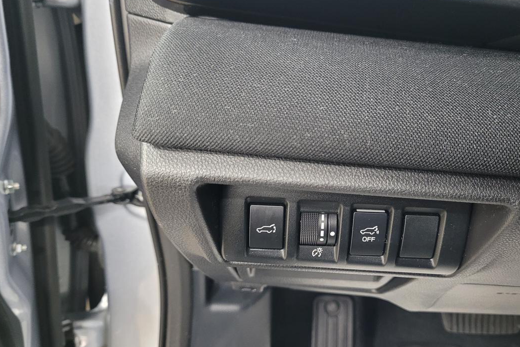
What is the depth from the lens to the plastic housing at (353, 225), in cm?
32.8
